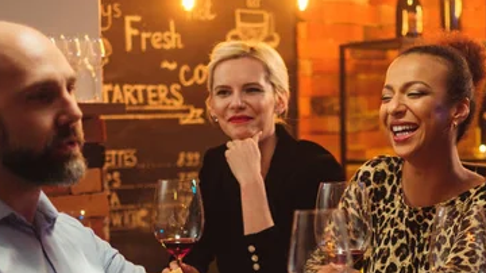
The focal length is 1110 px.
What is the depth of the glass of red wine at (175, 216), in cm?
260.0
